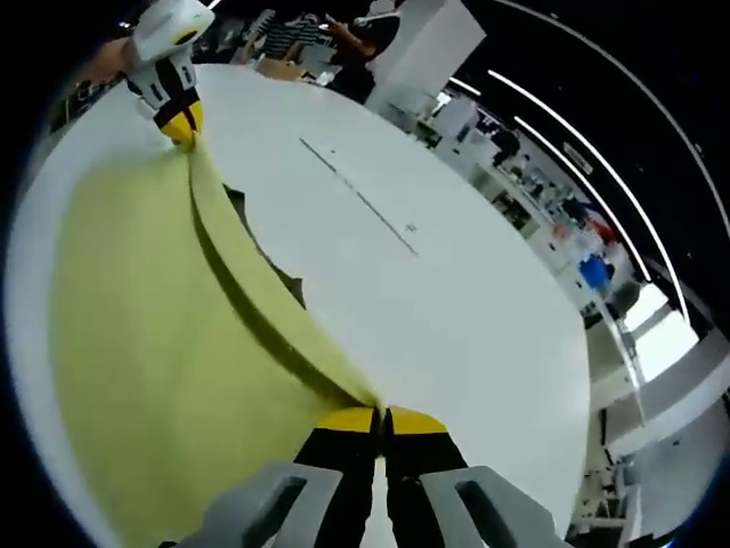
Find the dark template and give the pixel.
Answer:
[294,287]

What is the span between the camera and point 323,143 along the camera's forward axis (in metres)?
0.362

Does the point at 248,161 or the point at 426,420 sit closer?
the point at 426,420

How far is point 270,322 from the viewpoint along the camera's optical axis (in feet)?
0.441

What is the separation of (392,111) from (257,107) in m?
2.554

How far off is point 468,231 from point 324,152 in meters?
0.287

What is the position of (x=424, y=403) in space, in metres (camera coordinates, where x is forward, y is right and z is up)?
(0.161, 0.035, -0.081)

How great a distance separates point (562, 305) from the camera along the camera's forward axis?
0.497 metres

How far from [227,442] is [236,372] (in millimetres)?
40

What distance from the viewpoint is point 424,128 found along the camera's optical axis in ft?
7.352

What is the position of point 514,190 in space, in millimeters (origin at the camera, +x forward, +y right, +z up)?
(1864, 1298, 961)

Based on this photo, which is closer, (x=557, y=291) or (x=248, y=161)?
(x=248, y=161)

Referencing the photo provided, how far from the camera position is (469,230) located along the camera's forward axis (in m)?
0.421

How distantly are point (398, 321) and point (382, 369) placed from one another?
1.89 inches

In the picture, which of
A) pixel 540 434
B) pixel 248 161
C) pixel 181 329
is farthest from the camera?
pixel 248 161

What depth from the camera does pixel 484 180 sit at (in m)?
2.241

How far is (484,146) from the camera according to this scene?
1746 mm

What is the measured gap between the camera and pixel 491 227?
1.694 ft
